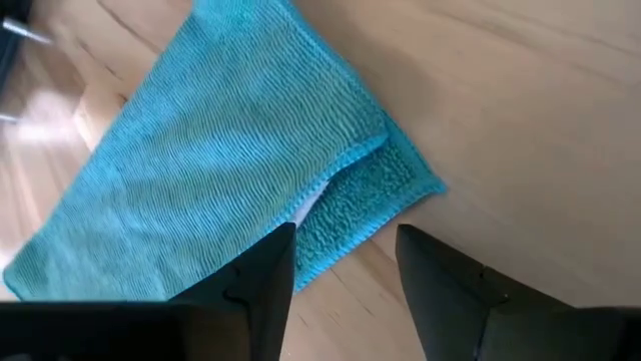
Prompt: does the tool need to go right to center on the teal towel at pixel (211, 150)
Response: No.

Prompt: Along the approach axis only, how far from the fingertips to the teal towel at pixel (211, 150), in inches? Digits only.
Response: 2.2

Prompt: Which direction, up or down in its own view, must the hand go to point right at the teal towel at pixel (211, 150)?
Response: up

